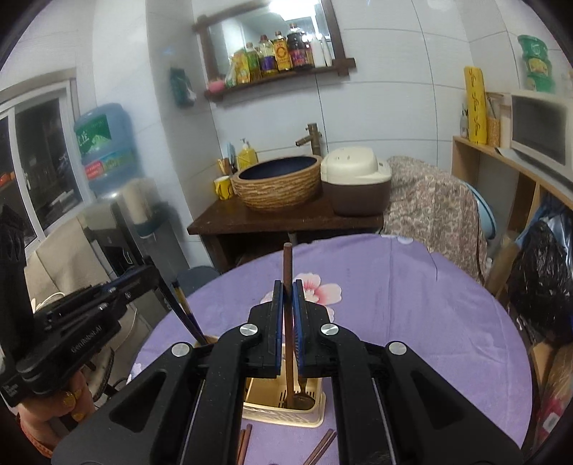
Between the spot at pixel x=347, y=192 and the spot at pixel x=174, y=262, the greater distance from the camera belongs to the spot at pixel x=174, y=262.
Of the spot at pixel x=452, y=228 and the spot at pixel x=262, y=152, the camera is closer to the spot at pixel x=452, y=228.
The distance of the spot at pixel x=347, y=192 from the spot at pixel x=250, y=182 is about 337 mm.
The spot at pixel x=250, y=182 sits 757 mm from the camera.
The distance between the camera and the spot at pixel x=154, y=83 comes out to 628 mm.
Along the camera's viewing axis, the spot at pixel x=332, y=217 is 719 mm out.
